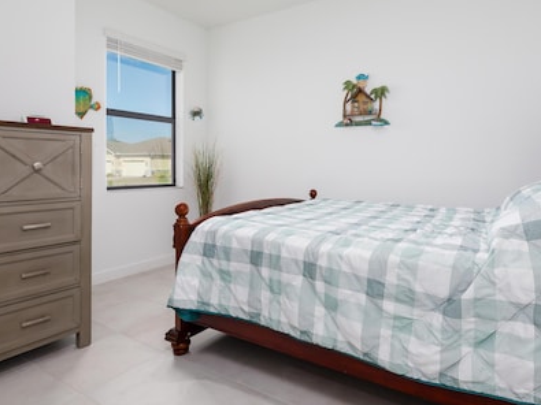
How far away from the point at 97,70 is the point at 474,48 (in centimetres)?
324

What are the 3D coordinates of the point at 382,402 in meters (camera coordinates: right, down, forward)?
(0.52, 0.91, 1.70)

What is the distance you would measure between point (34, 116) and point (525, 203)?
2.86 meters

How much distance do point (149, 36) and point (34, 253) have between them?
8.29 ft

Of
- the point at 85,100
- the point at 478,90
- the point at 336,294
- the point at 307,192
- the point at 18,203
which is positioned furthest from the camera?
the point at 307,192

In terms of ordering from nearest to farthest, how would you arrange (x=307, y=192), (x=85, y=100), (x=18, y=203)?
(x=18, y=203) < (x=85, y=100) < (x=307, y=192)

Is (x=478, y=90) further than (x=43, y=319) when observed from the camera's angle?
Yes

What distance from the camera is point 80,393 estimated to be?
1873 mm

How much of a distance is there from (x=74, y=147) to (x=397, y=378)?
6.76 ft

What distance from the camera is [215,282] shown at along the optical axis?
1.96 metres

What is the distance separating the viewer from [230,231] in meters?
1.94

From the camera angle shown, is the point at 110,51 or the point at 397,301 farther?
the point at 110,51

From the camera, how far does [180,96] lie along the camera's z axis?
4.12m

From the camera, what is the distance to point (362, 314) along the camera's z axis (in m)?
1.49

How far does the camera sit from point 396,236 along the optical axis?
172 centimetres

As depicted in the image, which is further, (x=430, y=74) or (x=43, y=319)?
(x=430, y=74)

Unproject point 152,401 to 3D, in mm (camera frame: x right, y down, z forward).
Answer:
(-520, 891, 1783)

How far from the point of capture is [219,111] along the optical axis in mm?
4296

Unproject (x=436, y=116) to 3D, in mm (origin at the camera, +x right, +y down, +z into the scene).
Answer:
(1419, -734, 2904)

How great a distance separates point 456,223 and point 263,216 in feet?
3.76

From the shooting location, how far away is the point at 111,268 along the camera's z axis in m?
3.57

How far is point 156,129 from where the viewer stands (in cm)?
402

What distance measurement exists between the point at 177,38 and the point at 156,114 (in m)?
0.86
